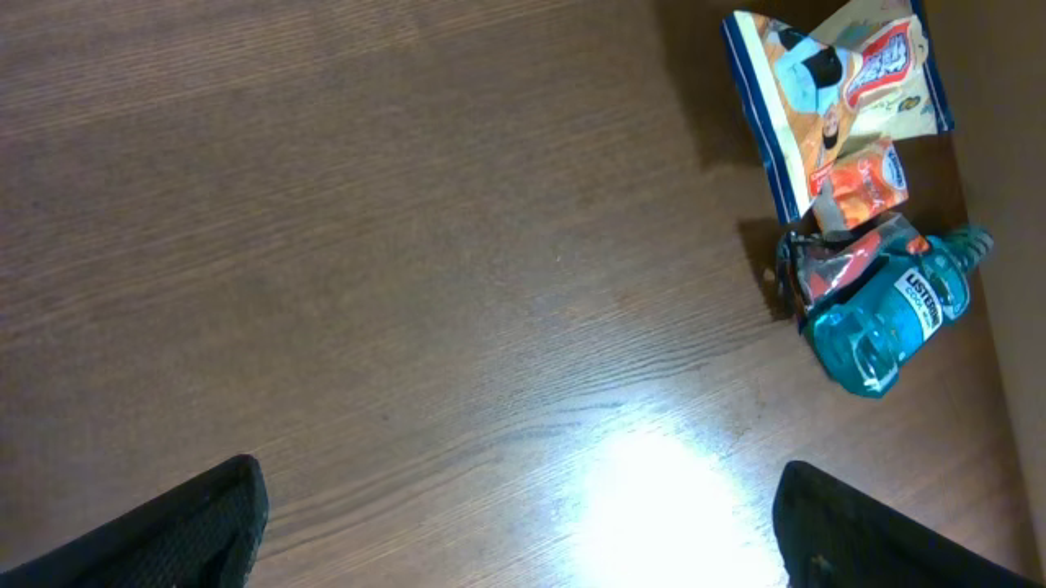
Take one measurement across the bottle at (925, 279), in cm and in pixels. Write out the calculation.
Actual span: about 17.6 cm
Endpoints: (830, 375), (978, 227)
Span in the image = sqrt((978 - 830)^2 + (375 - 227)^2) = 209 px
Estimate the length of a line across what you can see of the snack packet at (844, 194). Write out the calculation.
Actual span: about 7.7 cm
Endpoints: (813, 210), (901, 166)
Span in the image = sqrt((901 - 813)^2 + (210 - 166)^2) = 98 px
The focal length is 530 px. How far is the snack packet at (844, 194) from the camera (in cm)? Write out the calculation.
Distance = focal length * actual span / span in the image = 530 * 7.7 / 98 = 41.6 cm
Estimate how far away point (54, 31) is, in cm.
28.3
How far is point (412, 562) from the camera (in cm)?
34.5
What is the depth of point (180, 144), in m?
0.301
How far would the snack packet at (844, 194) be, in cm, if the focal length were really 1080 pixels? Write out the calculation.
Distance = focal length * actual span / span in the image = 1080 * 7.7 / 98 = 84.9 cm
